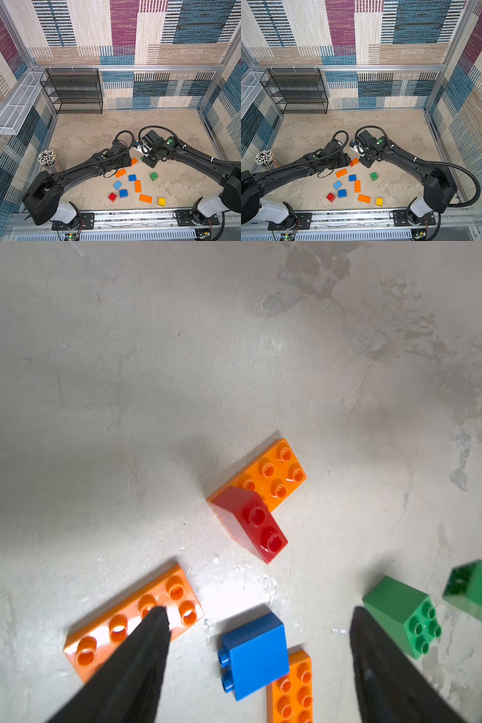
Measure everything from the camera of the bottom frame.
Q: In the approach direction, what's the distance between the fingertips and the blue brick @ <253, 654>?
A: Something like 0.041 m.
